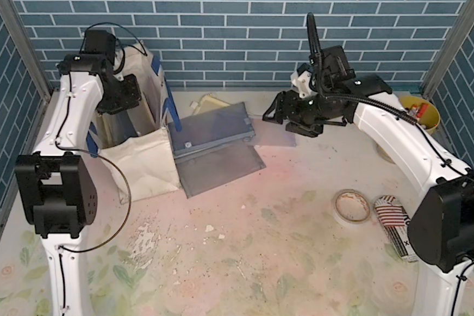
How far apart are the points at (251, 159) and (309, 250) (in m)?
0.278
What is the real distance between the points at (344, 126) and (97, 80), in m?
0.454
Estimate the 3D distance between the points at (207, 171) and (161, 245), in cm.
22.1
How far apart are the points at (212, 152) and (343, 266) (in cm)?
42.9
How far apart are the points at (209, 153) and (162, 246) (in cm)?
27.9
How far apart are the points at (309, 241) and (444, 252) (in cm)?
43.0
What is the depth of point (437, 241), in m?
0.520
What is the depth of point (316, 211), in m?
0.979
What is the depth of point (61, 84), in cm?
67.5
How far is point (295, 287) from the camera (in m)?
0.861
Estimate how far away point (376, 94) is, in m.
0.637
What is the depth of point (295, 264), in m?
0.895
